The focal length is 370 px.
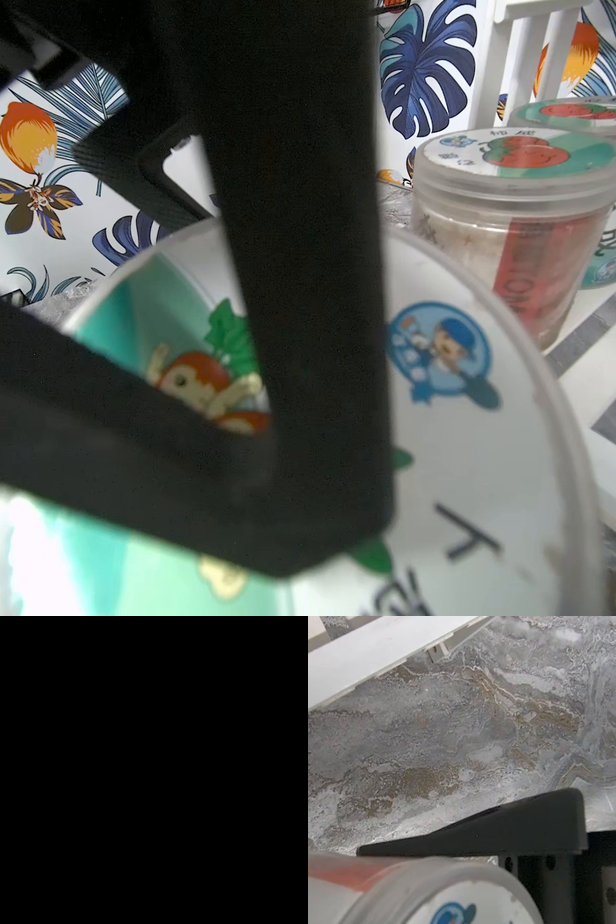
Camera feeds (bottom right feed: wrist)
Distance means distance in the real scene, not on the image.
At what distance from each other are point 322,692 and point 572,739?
0.316 metres

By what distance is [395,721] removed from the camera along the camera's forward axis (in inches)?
12.65

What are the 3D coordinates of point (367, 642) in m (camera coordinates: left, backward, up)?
(0.045, -0.170, 0.055)

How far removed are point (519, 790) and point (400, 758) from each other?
0.423 feet

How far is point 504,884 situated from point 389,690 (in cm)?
24.5

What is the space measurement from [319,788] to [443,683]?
145 mm

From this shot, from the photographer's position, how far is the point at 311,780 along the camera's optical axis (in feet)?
0.921

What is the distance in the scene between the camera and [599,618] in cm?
44.9

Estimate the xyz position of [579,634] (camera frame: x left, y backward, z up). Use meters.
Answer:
(-0.115, -0.434, 0.129)

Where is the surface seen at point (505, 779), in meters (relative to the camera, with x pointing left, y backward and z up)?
(-0.038, -0.376, -0.010)

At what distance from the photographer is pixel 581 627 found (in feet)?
1.428

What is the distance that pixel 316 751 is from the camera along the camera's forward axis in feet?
0.934

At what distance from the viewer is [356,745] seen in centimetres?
30.2

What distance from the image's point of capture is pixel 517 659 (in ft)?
1.286

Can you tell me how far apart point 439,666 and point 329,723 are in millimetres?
114

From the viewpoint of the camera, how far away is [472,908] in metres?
0.096

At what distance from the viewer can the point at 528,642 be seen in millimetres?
400
